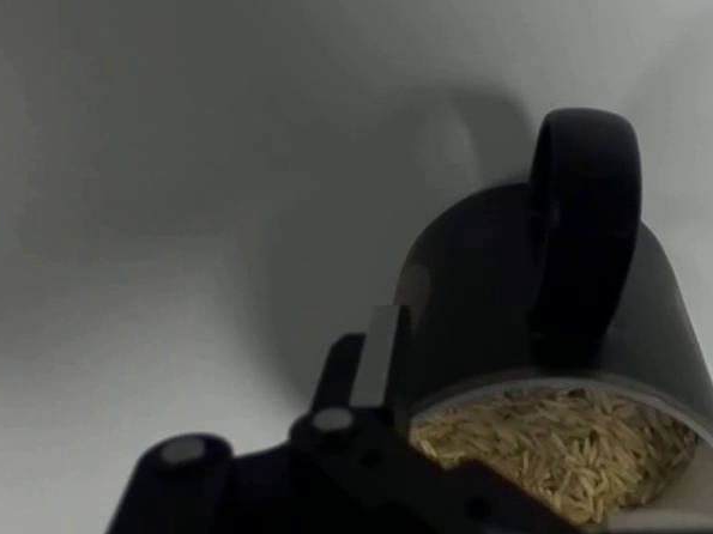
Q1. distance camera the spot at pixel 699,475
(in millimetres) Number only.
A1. 191

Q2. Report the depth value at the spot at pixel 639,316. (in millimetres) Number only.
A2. 180

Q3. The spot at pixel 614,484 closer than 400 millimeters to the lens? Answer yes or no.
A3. yes

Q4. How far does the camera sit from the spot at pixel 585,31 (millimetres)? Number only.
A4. 208

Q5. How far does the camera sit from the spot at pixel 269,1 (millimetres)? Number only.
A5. 220

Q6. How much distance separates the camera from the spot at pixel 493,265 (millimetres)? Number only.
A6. 204

